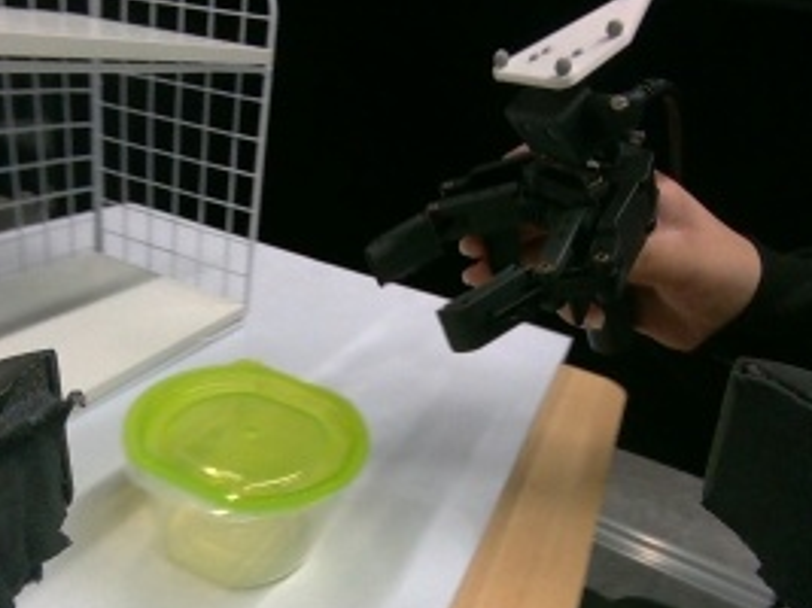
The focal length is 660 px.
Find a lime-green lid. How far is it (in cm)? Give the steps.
Location: (250, 439)
Edge pixels: (141, 396), (351, 478)
Apparent size = √((351 - 141)² + (478 - 396)²) = 225 px
True size ≈ 10.0 cm
Distance from the camera = focal length × true size / apparent size = 660 × 10.0 / 225 = 29.3 cm
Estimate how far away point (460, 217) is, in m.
0.341
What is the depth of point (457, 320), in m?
0.272
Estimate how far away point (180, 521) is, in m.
0.271
